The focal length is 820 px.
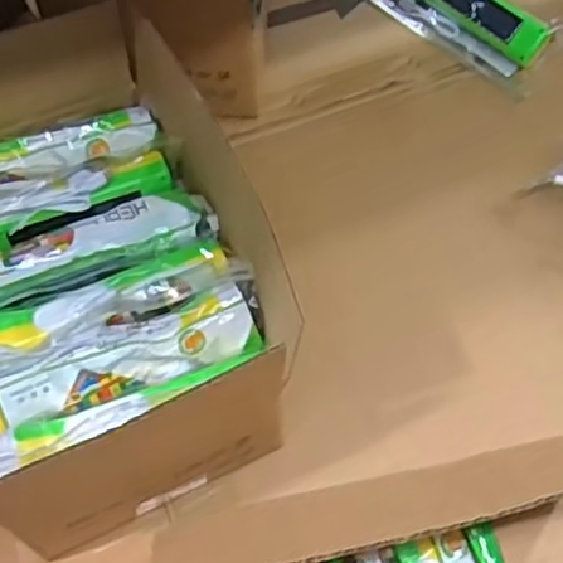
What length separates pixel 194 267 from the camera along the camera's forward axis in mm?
546

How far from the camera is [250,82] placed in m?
0.709

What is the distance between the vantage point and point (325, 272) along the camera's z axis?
674 millimetres

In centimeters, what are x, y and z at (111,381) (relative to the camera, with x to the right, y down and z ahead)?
(-10.3, 6.0, 51.9)

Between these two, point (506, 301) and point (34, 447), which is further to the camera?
point (506, 301)

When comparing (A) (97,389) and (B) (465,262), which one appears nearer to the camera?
(A) (97,389)

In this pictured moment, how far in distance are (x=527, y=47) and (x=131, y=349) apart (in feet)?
1.630

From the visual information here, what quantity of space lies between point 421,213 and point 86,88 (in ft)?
0.980

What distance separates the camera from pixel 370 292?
0.671 metres

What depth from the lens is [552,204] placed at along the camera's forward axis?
0.702 metres

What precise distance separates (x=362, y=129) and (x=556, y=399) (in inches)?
11.63

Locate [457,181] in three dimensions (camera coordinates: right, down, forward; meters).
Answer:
(0.158, -0.089, 0.718)

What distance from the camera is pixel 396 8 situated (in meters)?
0.824

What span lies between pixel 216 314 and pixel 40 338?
0.350 ft

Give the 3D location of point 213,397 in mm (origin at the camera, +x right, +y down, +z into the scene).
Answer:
(-42, 71, 524)

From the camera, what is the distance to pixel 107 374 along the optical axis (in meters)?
0.515

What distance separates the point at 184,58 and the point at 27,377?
0.317 metres

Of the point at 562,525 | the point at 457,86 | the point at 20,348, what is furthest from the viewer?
the point at 457,86

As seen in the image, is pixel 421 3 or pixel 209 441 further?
pixel 421 3

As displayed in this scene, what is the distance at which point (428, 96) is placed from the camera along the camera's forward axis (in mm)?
765

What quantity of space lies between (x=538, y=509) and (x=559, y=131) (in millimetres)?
380

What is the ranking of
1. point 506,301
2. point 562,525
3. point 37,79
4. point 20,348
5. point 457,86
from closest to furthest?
point 562,525
point 20,348
point 37,79
point 506,301
point 457,86

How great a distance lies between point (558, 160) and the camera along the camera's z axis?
0.705 m
